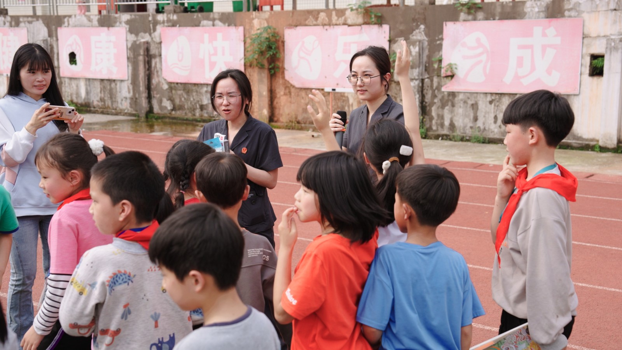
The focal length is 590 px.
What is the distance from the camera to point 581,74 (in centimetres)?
926

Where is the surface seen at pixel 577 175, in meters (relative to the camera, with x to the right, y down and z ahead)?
(3.57, 0.01, 7.94)

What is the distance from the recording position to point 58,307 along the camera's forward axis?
6.57ft

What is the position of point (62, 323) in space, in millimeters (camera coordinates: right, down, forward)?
(-765, 457, 1825)

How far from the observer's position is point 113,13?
14789 mm

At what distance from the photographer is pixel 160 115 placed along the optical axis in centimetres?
1407

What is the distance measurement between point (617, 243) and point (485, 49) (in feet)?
17.6

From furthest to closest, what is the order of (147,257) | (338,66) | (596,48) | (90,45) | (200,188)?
1. (90,45)
2. (338,66)
3. (596,48)
4. (200,188)
5. (147,257)

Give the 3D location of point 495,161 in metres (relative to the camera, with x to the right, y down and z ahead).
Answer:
(2.75, -0.19, 8.83)

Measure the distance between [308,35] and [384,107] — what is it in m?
8.89

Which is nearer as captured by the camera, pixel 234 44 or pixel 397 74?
pixel 397 74

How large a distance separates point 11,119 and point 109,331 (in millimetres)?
1785

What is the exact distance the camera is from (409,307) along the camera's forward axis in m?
1.89

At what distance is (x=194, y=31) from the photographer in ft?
42.4

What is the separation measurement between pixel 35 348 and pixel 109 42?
43.6 ft

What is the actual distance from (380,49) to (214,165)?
1.37m

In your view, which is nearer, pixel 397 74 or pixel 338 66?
pixel 397 74

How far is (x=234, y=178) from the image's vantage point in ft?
7.23

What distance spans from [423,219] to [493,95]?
28.5 ft

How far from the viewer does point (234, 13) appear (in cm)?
1248

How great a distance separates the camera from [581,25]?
912 cm

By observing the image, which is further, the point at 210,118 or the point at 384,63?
the point at 210,118

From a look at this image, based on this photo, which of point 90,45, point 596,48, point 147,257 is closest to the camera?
point 147,257
